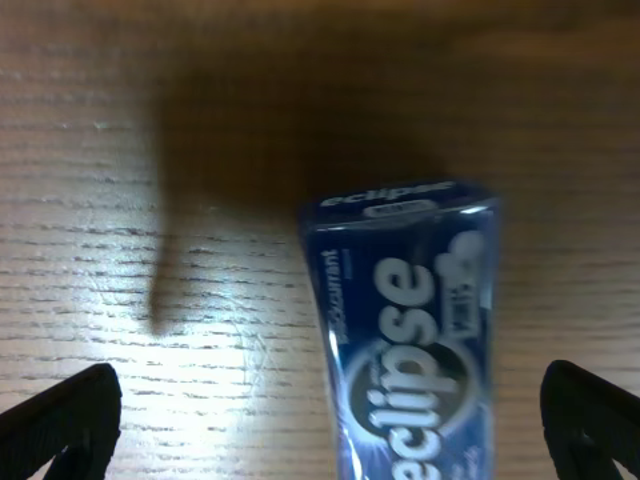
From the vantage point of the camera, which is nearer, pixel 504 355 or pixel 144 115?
pixel 144 115

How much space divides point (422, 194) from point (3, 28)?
0.292ft

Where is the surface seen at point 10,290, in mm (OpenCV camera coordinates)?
(-74, 12, 104)

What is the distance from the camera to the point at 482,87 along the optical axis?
0.09m

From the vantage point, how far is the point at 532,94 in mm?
94

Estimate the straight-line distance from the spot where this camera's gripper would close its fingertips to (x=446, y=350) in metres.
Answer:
0.03

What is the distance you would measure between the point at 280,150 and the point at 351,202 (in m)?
0.02

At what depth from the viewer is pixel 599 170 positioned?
0.331ft

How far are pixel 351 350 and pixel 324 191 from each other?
36 millimetres

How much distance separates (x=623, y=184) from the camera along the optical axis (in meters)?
0.10

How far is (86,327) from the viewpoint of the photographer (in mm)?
108

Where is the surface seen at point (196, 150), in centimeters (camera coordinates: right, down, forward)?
(-2.7, -2.0, 9.5)

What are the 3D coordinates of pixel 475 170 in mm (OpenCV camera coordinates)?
(36, -16, 99)

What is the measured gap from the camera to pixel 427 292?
0.275 ft

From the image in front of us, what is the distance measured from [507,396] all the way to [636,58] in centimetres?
9.1

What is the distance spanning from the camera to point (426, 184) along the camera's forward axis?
0.10 metres

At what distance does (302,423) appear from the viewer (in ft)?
0.40

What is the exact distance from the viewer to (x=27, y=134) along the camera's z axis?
9.2 cm

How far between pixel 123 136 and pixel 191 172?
0.02 metres

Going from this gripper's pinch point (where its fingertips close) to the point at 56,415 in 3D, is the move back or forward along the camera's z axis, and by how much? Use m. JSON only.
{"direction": "back", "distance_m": 0.018}

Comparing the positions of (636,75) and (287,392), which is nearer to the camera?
(636,75)

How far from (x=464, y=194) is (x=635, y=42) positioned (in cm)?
5.4

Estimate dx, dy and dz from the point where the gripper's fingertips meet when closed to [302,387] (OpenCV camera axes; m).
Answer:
(-0.006, 0.005, 0.022)

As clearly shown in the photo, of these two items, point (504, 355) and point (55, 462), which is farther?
point (504, 355)

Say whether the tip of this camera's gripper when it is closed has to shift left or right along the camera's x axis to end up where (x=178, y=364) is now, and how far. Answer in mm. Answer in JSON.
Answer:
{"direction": "left", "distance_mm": 38}
